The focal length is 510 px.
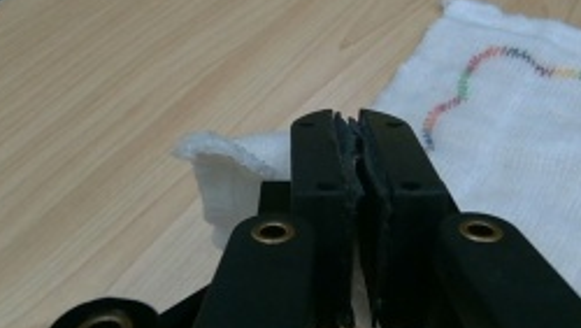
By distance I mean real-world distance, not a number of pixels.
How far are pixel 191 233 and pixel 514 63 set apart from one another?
162 mm

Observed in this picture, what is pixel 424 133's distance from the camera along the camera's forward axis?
21.3 centimetres

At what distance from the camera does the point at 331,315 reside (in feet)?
0.283

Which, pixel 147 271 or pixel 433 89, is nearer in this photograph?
pixel 147 271

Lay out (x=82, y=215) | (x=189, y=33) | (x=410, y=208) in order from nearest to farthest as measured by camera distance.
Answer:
(x=410, y=208) → (x=82, y=215) → (x=189, y=33)

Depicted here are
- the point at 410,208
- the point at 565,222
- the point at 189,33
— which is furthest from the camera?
the point at 189,33

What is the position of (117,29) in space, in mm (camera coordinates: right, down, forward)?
(-91, -72, 272)

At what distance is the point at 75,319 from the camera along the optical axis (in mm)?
64

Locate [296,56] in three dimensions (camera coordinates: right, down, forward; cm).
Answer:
(0.3, -5.2, 24.6)

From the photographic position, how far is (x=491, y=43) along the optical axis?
0.769 ft

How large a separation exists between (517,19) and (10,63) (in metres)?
0.258

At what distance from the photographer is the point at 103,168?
225 mm

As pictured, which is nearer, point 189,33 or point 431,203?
point 431,203

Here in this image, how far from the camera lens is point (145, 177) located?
0.720 ft

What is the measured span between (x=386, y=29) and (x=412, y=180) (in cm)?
18.2

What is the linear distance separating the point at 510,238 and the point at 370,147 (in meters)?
0.033

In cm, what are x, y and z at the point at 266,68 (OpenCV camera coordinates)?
(-1.1, -4.6, 24.5)

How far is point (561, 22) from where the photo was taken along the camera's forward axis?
0.233 m

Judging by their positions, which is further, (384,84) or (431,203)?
(384,84)

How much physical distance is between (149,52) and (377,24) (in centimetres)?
11.6

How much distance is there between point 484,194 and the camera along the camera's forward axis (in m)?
0.196

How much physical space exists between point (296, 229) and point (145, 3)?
0.788 feet

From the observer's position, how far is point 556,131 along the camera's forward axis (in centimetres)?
20.6
